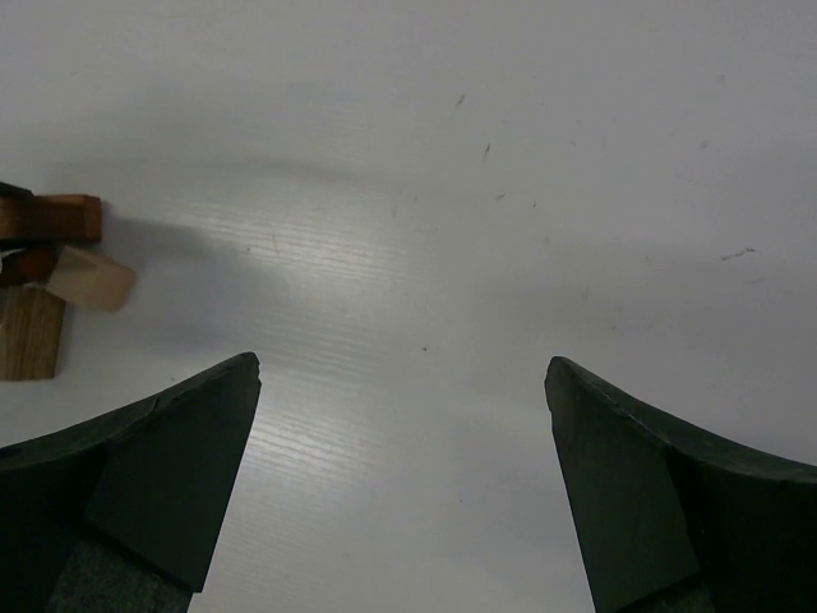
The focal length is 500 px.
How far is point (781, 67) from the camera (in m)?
0.275
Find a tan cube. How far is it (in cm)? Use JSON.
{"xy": [86, 277], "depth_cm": 30.8}
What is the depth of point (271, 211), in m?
0.315
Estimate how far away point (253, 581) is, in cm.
29.7
